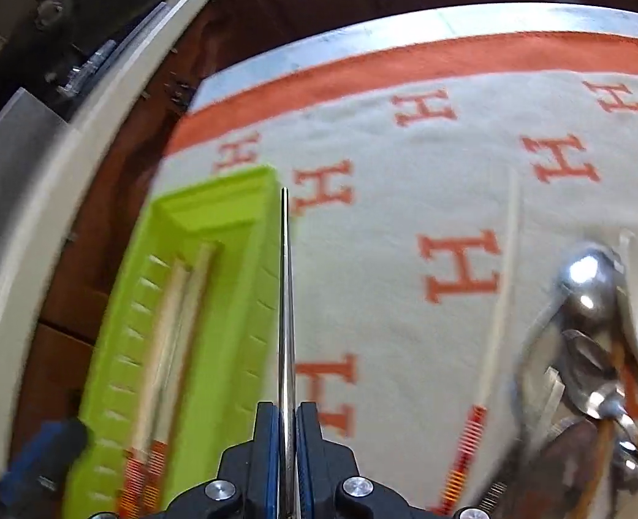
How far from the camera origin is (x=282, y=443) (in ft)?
0.328

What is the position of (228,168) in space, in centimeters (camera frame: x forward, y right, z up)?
(33.4, -8.1, 8.6)

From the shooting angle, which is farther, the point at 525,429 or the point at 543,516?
the point at 525,429

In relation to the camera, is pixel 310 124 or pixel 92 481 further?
pixel 310 124

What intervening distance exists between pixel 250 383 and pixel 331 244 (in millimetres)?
103

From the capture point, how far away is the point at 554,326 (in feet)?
0.541

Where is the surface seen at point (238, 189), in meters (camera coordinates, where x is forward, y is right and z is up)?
(0.256, -0.055, 0.050)

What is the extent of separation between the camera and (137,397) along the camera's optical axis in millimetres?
233

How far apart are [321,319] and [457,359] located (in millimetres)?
83

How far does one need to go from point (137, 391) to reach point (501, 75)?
387mm

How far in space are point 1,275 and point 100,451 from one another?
0.200 meters

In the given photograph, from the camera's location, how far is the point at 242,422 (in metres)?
0.184

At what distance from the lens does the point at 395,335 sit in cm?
19.7

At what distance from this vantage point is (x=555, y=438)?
118 mm

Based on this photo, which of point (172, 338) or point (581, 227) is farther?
point (172, 338)

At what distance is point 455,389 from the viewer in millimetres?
171

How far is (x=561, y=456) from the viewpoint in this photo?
0.118 metres
